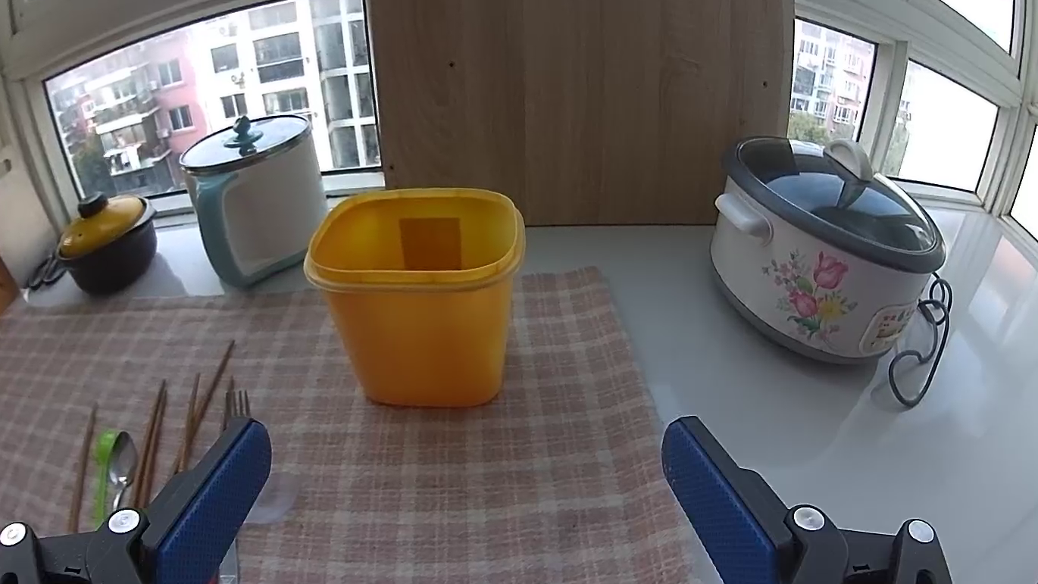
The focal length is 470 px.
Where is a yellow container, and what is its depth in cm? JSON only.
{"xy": [420, 297], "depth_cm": 28.0}
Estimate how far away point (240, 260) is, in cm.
46.8
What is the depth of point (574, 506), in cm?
28.9
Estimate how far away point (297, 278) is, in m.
0.516
